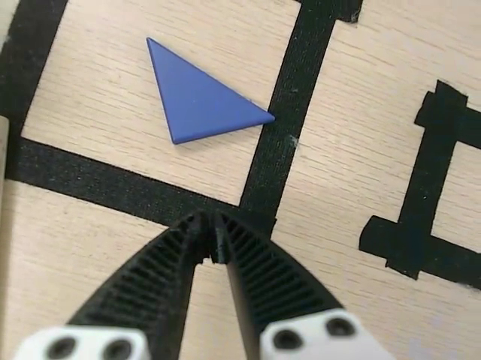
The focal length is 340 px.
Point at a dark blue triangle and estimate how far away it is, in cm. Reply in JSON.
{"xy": [198, 98], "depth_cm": 15.0}
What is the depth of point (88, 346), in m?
0.072
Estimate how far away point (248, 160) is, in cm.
16.1
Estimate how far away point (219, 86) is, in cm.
15.1
